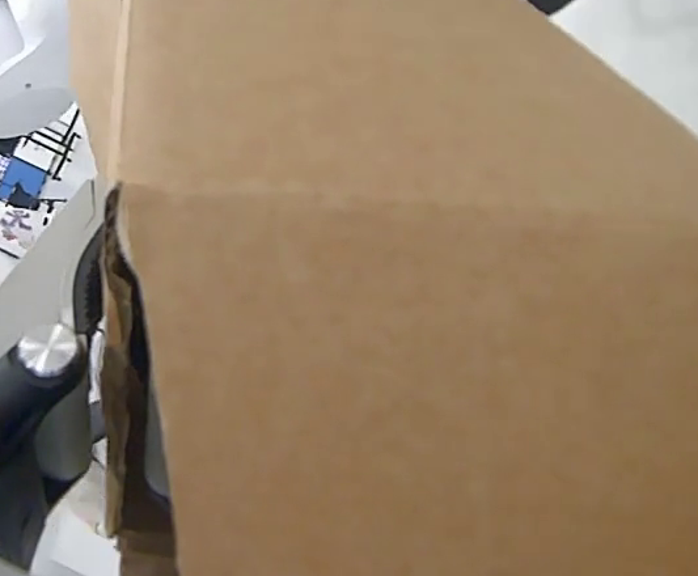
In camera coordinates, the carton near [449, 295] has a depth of 69 mm.
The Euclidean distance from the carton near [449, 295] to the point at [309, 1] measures 66 mm.
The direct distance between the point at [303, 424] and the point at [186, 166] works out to 29 mm.
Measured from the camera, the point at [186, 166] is 67 mm away.
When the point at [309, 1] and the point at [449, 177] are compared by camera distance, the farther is the point at [309, 1].
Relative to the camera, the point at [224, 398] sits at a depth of 59 mm.
